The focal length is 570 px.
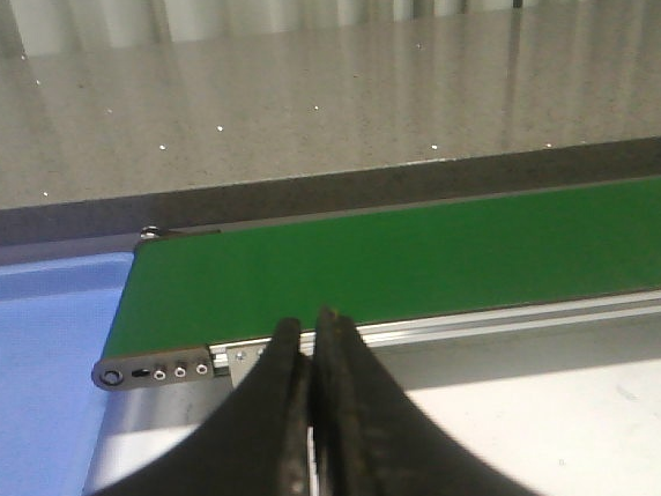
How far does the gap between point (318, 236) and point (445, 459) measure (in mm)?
430

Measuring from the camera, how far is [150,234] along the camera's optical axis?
523 mm

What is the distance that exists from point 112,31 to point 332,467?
1.15 m

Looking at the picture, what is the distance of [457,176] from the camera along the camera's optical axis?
563 mm

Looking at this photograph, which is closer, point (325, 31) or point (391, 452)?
point (391, 452)

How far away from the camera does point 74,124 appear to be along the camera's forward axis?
2.397ft

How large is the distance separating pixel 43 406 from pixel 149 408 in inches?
3.40

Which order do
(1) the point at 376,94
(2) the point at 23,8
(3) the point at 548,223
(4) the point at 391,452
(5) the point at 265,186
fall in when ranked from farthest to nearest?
(2) the point at 23,8 → (1) the point at 376,94 → (5) the point at 265,186 → (3) the point at 548,223 → (4) the point at 391,452

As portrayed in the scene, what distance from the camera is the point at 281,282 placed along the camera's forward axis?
447 millimetres

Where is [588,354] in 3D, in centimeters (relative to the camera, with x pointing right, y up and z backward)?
(20.2, -8.3, -45.6)

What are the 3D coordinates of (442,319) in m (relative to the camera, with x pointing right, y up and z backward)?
(0.078, -0.050, -0.403)

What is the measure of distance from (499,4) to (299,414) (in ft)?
3.88

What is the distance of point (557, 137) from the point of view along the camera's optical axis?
576mm

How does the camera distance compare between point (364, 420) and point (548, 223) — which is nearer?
point (364, 420)

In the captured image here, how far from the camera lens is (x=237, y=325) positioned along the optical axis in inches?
16.12

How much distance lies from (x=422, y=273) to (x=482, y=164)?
0.17 m

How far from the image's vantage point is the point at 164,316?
424 millimetres

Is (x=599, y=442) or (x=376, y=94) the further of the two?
(x=376, y=94)

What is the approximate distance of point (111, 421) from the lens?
431mm

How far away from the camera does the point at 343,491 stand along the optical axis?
79mm

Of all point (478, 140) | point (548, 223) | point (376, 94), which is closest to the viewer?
point (548, 223)

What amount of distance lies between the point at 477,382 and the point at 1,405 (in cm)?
37.3

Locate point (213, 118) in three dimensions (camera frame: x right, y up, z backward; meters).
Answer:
(-0.148, 0.163, -0.708)
